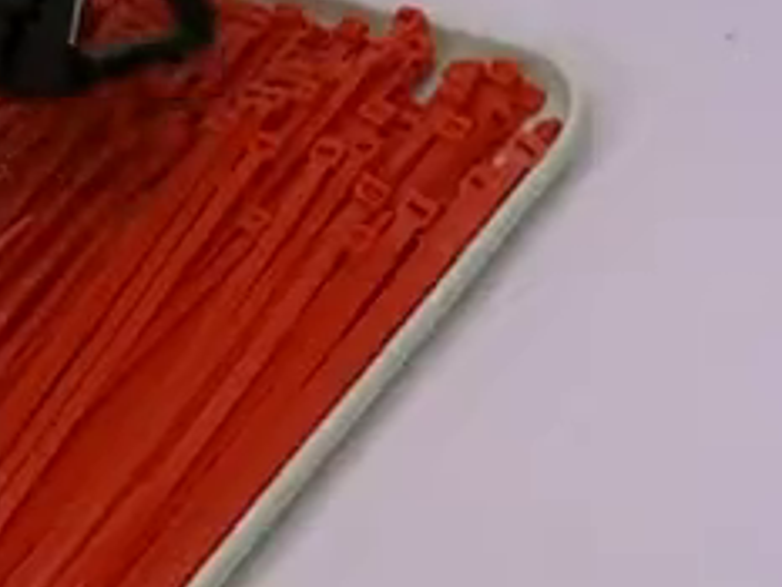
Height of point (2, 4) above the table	9.6cm
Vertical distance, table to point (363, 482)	0.0cm
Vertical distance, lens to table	26.9cm
